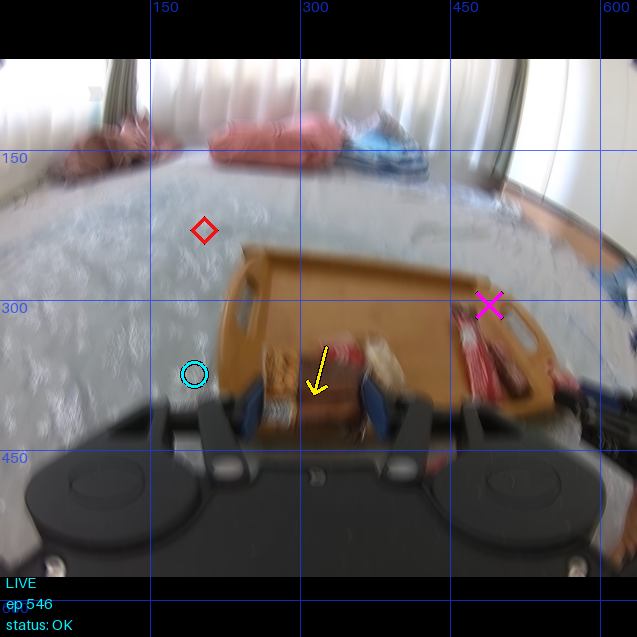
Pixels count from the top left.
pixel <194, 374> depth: 0.228m.
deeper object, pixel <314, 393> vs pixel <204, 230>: Pixel <204, 230>.
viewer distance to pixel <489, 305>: 0.379m.
